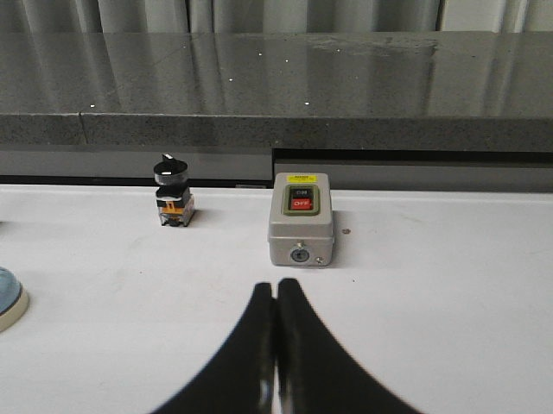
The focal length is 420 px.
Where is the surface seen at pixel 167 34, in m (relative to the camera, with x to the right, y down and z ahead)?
(-0.246, -0.375, 0.990)

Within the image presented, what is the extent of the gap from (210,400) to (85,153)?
0.520m

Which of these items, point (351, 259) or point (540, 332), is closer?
point (540, 332)

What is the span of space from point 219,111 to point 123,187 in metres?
0.159

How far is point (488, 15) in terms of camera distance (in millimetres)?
980

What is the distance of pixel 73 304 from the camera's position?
35.9cm

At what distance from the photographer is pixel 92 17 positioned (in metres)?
1.063

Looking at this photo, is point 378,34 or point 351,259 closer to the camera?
point 351,259

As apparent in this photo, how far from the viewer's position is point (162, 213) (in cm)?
45.0

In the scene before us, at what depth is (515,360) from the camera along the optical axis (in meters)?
0.300

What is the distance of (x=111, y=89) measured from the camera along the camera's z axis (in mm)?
585

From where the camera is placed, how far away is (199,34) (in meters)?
1.001

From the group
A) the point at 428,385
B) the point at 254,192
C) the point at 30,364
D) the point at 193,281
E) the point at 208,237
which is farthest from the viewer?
the point at 254,192

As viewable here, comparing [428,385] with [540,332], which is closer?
[428,385]

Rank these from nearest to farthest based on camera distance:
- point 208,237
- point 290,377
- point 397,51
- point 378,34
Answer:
point 290,377, point 208,237, point 397,51, point 378,34

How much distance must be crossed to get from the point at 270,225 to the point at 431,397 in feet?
0.584

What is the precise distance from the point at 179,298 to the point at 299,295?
0.917ft

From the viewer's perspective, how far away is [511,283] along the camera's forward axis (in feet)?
1.216

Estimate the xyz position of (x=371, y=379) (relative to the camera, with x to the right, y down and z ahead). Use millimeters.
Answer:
(16, 29, 68)

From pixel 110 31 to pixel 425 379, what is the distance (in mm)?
1075

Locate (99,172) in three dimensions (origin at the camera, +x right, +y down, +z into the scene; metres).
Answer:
(-0.219, -0.032, 0.539)

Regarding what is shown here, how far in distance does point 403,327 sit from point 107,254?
0.279 metres

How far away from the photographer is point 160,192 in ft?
1.433
